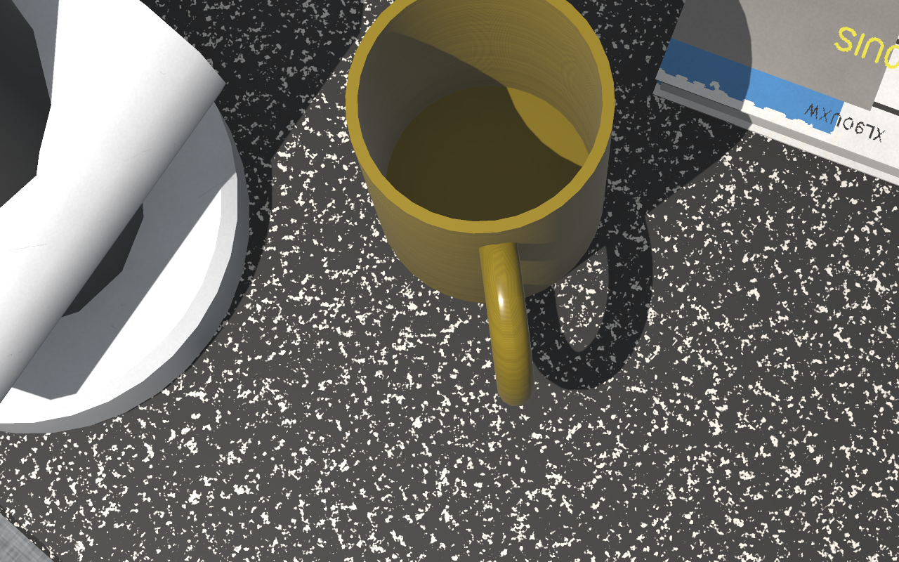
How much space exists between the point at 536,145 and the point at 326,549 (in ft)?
0.429

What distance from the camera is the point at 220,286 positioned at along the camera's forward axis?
26.63 inches

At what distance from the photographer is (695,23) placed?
694mm

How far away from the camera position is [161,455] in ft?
2.292

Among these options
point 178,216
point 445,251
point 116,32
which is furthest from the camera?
point 178,216

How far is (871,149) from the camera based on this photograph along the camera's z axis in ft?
2.251

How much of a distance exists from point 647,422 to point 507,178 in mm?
81

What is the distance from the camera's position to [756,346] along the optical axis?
697mm

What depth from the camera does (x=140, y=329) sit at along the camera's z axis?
2.196 ft

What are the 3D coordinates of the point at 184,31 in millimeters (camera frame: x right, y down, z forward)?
(-78, -73, 719)

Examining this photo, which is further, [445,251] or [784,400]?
[784,400]

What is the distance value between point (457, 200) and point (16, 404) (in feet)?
0.453

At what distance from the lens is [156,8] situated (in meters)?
0.720

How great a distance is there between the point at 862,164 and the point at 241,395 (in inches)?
7.51

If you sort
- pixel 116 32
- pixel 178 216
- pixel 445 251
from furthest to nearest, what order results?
pixel 178 216
pixel 445 251
pixel 116 32

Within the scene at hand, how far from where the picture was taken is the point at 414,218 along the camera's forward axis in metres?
0.598

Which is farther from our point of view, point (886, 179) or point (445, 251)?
point (886, 179)

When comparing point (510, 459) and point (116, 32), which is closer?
point (116, 32)

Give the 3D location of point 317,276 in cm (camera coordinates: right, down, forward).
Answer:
(-3.8, -0.1, 70.5)

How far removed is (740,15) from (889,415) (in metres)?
0.121

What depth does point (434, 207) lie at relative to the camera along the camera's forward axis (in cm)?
70.3

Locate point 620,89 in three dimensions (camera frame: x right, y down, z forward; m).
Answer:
(0.050, -0.056, 0.711)

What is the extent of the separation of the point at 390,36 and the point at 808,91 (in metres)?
0.139
